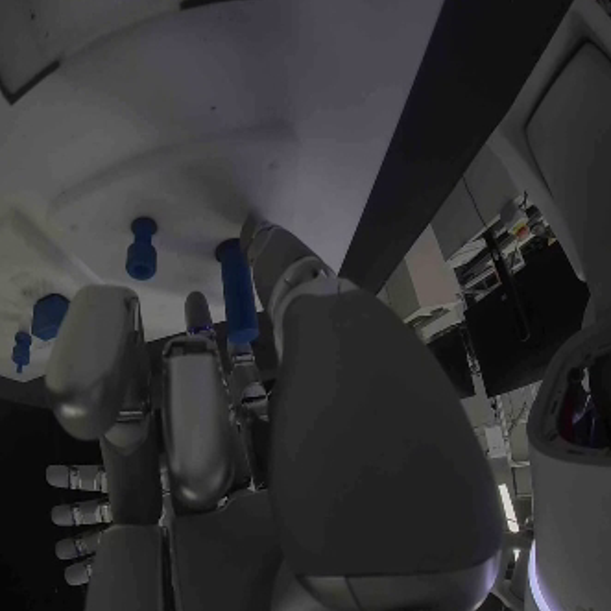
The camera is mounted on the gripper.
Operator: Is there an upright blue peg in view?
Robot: Yep.
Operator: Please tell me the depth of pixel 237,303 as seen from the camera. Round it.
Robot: Approximately 12 cm.
